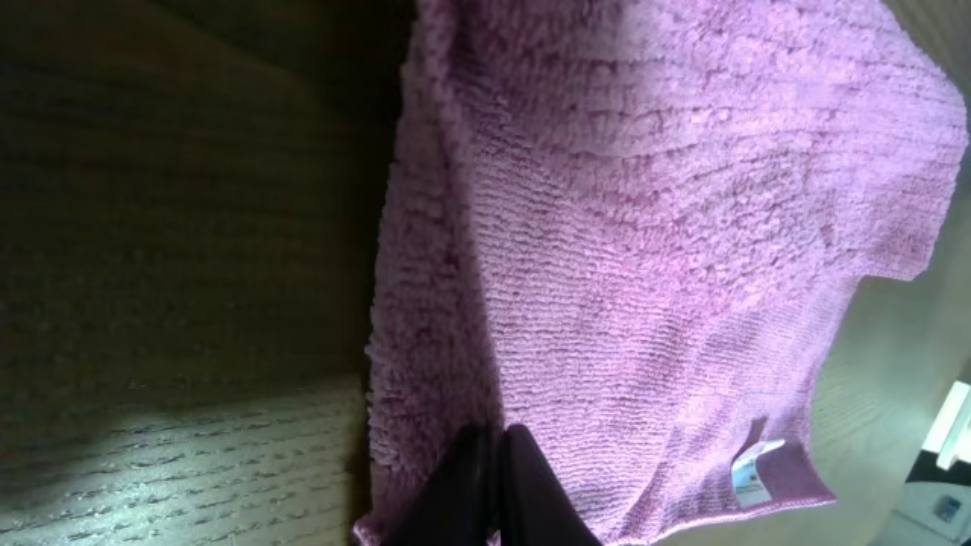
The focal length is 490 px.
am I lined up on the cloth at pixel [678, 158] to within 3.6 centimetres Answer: No
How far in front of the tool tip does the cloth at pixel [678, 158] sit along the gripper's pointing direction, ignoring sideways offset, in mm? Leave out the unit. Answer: 54
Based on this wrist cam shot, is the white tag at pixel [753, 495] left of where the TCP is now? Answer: No
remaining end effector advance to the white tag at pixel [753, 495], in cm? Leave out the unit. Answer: 8.7
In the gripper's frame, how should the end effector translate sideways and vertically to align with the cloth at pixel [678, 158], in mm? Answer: 49 right / 44 up
